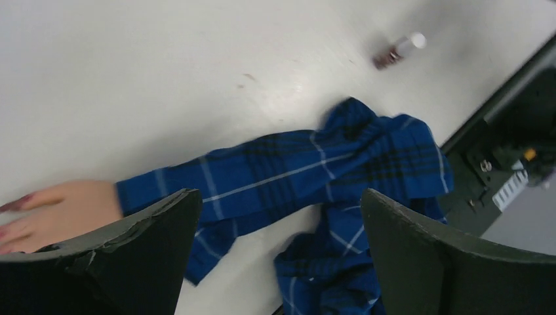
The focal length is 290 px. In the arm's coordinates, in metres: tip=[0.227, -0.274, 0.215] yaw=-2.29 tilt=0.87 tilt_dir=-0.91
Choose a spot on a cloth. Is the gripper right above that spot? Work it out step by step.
Cloth: at (292, 170)
Where the gripper would land: (249, 174)
Offset right in the picture ~ 0.046 m
Offset up in the picture ~ 0.004 m
Picture right, in the arm's axes = (cos(yaw), sin(yaw)) = (cos(-2.29), sin(-2.29)) = (-0.659, -0.752)
Picture up, in the arm's axes = (-sin(yaw), cos(yaw)) = (0.752, -0.659)
Move = offset right * picture right + offset up * picture up = 0.046 * (-0.659, -0.752) + 0.004 * (0.752, -0.659) = (-0.027, -0.037) m
Target = tip + move = (0.227, -0.274) + (-0.027, -0.037) = (0.200, -0.311) m
Length of the move = sqrt((-0.027)**2 + (-0.037)**2) = 0.046 m
Lined up (within 0.02 m)? 0.046 >= 0.02, so no
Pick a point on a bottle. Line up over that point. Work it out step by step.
Bottle: at (410, 42)
Where the gripper would land: (249, 174)
Offset right in the picture ~ 0.169 m
Offset up in the picture ~ 0.139 m
Picture right, in the arm's axes = (cos(yaw), sin(yaw)) = (cos(-2.29), sin(-2.29)) = (-0.659, -0.752)
Picture up, in the arm's axes = (-sin(yaw), cos(yaw)) = (0.752, -0.659)
Move = offset right * picture right + offset up * picture up = 0.169 * (-0.659, -0.752) + 0.139 * (0.752, -0.659) = (-0.007, -0.219) m
Target = tip + move = (0.227, -0.274) + (-0.007, -0.219) = (0.220, -0.493) m
Length of the move = sqrt((-0.007)**2 + (-0.219)**2) = 0.219 m
Lined up already (within 0.02 m)? 0.219 >= 0.02, so no
